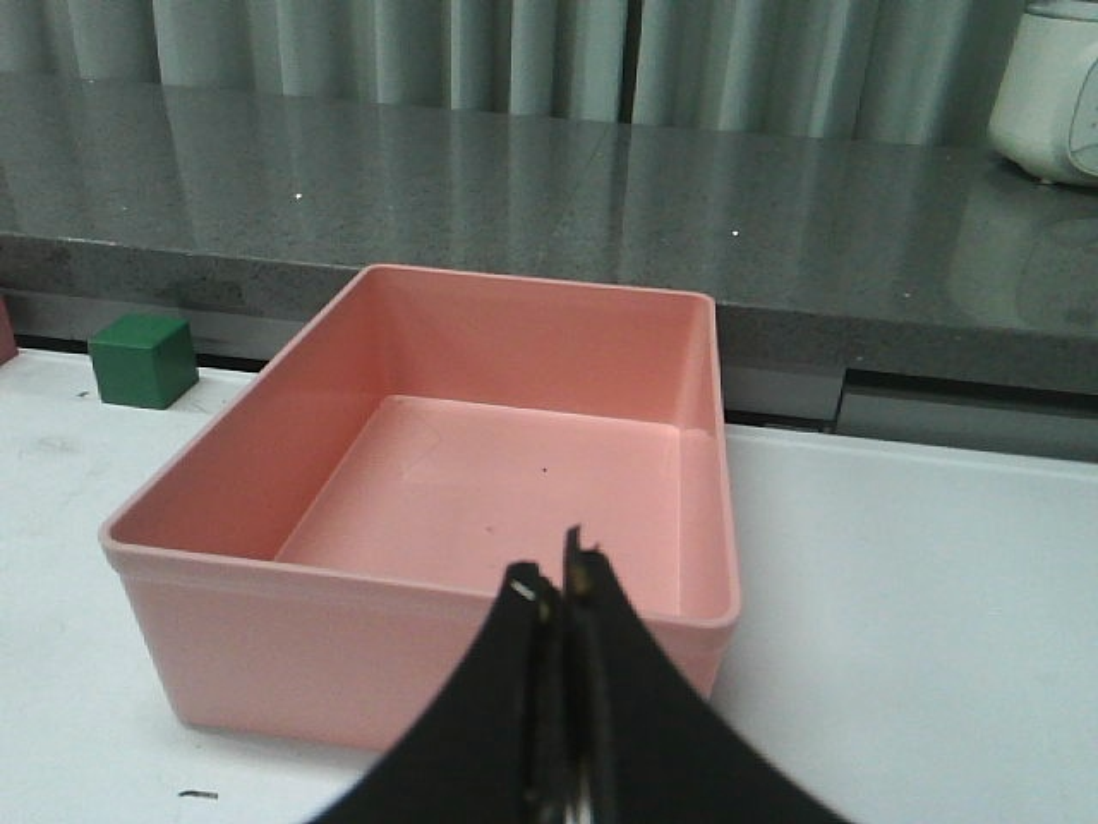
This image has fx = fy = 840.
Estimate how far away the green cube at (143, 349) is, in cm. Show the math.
Real size ~ 6.8 cm
Opposite edges: (143, 315), (143, 407)
Size in the image = 407 - 315 = 92 px
Depth = focal length * real size / size in the image = 840 * 6.8 / 92 = 62.1 cm
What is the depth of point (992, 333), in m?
0.559
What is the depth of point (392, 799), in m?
0.066
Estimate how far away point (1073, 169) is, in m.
0.890
